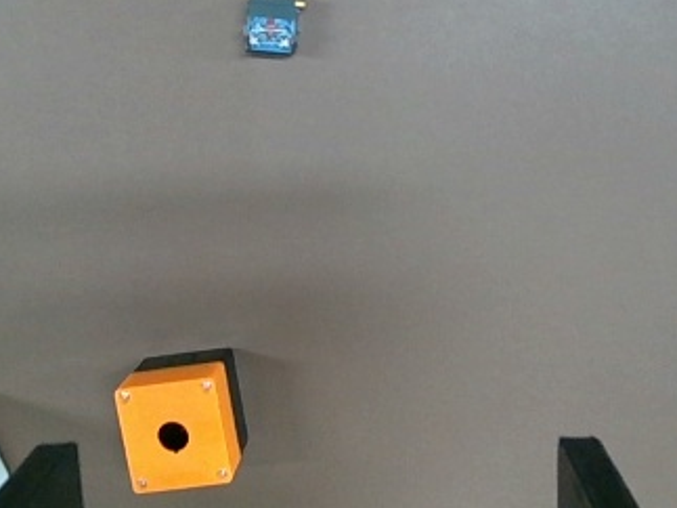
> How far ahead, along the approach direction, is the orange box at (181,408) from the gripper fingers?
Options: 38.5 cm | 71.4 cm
38.5 cm
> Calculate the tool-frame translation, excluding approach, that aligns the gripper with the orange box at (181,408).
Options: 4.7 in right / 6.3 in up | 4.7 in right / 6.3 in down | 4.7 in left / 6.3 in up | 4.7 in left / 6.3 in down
4.7 in left / 6.3 in down
